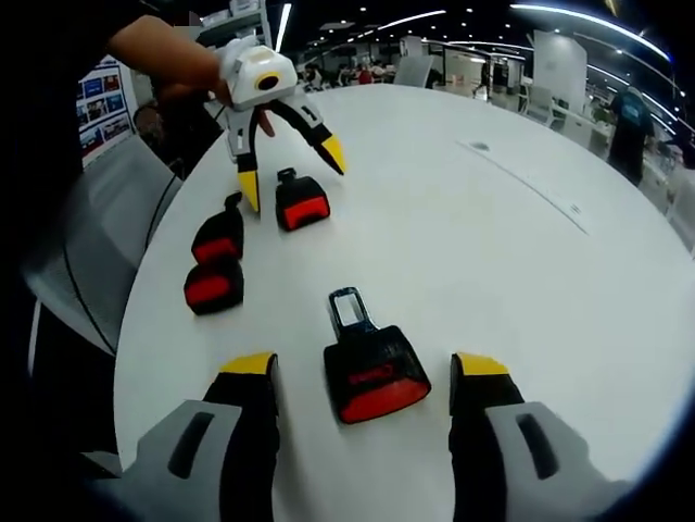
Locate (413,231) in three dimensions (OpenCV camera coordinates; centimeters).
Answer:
(5.4, -2.3, 20.9)

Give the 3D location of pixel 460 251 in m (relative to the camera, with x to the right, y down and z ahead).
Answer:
(0.091, -0.003, 0.184)

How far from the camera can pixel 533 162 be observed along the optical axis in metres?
0.308

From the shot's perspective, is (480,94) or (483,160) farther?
(480,94)

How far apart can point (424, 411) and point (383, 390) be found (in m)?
0.037

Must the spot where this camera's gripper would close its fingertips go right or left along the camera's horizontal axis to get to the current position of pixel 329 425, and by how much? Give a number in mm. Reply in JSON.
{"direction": "left", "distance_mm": 19}

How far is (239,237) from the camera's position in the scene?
216 millimetres

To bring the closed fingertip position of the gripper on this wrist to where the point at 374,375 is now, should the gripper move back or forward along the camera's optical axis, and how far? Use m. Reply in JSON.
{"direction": "back", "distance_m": 0.027}

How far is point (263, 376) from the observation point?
0.274 ft

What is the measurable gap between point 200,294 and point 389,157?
1.036ft

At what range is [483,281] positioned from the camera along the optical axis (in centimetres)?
16.0

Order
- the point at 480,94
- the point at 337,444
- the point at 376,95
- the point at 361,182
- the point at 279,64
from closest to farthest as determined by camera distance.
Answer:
the point at 337,444 < the point at 279,64 < the point at 361,182 < the point at 376,95 < the point at 480,94

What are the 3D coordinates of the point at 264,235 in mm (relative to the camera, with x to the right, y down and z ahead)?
(-97, -22, 232)

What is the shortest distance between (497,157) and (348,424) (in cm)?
42.7

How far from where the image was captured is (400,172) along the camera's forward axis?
11.60 inches

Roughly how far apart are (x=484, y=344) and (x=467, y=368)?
66 millimetres

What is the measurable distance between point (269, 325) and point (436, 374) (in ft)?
0.393

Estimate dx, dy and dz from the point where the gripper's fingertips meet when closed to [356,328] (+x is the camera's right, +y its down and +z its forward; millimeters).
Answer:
(-3, -18, 6)

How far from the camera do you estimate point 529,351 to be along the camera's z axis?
0.113 meters

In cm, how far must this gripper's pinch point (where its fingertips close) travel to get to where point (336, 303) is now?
4.3

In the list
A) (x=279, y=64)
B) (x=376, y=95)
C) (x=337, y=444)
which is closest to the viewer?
(x=337, y=444)

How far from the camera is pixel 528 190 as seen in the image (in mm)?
242

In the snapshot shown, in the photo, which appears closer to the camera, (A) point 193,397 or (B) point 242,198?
(A) point 193,397

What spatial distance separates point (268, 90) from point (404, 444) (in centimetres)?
32.2

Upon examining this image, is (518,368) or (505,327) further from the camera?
(505,327)

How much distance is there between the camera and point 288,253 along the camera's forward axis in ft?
0.680

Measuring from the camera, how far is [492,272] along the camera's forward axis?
164mm
